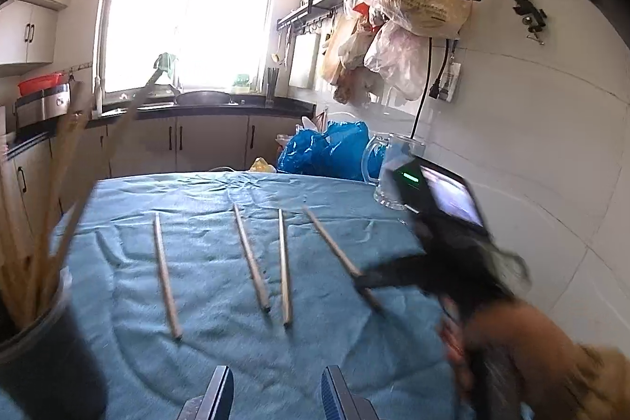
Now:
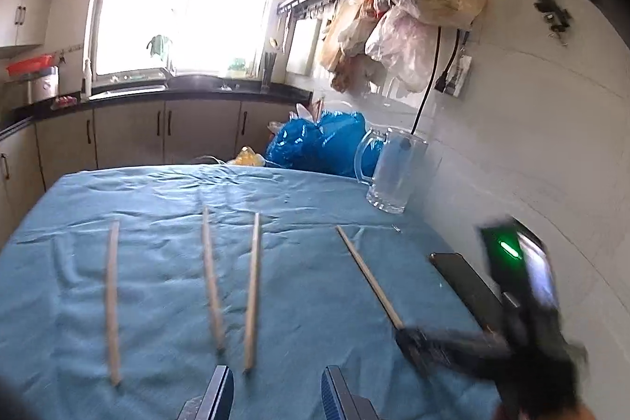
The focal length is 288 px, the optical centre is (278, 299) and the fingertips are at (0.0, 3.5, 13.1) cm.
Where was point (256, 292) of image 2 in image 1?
[287, 270]
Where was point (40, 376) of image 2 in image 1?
[100, 337]
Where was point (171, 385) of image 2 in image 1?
[226, 337]
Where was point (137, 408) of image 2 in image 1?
[198, 354]
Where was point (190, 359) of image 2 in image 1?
[240, 318]
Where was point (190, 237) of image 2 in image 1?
[226, 228]
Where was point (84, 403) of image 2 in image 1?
[147, 354]
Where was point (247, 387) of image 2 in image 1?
[289, 335]
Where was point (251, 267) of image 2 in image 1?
[281, 251]
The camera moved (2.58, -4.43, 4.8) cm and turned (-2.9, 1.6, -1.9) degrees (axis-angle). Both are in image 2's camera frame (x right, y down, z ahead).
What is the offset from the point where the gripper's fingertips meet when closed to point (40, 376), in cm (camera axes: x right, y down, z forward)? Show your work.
In image 1: (100, 337)
Lens distortion: too large to triangulate
Estimated depth ≈ 16.4 cm
Right of the camera ≈ -18.9 cm
Down from the camera ≈ 6.1 cm
From the fingertips = (right, down, depth) - fingertips = (-18.9, 6.1, 16.4) - (0.0, 3.5, 13.1) = (-18.9, 2.6, 3.3) cm
Between the fingers? no
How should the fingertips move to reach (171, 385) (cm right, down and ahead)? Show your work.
In image 1: (226, 337)
Lens distortion: too large to triangulate
Estimated depth ≈ 19.3 cm
Right of the camera ≈ -7.8 cm
Down from the camera ≈ 6.2 cm
From the fingertips = (right, down, depth) - fingertips = (-7.8, 6.2, 19.3) - (0.0, 3.5, 13.1) = (-7.8, 2.7, 6.2) cm
Between the fingers? no
